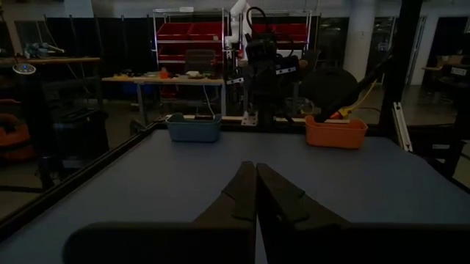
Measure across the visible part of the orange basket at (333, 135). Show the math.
Physical size ≈ 14.1 cm
Edges: (306, 130), (364, 134)
Apparent size = √((364 − 306)² + (134 − 130)²) = 58 px
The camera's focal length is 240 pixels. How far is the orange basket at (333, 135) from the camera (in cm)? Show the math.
Depth = focal length × physical size / apparent size = 240 × 14.1 / 58 = 58.3 cm
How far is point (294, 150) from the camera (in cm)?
61.8
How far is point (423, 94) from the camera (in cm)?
451.2
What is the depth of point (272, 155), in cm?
59.3
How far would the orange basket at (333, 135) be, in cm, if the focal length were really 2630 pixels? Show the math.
Depth = focal length × physical size / apparent size = 2630 × 14.1 / 58 = 639.4 cm
